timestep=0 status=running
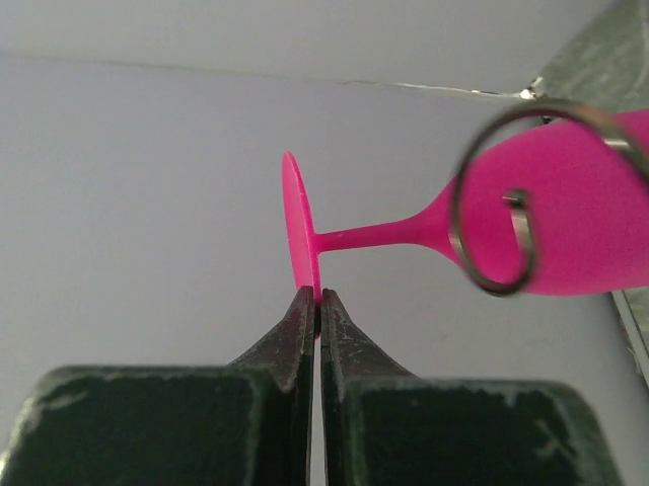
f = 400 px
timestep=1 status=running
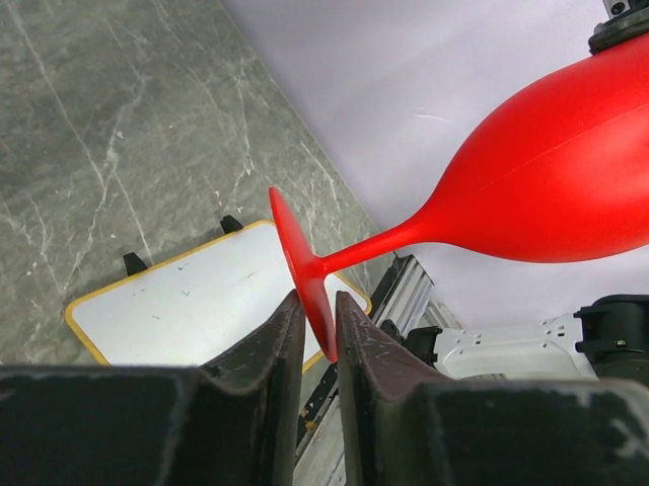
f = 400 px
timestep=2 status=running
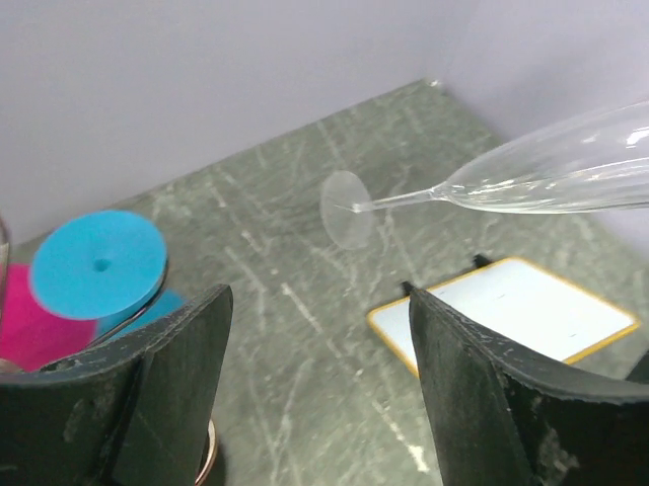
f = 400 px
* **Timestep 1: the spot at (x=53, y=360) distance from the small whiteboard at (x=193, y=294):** 14.9 centimeters
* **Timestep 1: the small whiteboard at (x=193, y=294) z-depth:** 45.3 centimeters
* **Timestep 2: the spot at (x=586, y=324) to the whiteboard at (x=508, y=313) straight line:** 9.4 centimeters
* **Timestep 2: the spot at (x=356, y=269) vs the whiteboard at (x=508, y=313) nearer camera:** the whiteboard at (x=508, y=313)
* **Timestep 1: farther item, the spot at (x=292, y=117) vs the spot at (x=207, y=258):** the spot at (x=292, y=117)
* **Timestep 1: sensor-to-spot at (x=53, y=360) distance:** 39.5 centimeters
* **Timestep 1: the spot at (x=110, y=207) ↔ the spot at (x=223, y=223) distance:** 14.3 centimeters
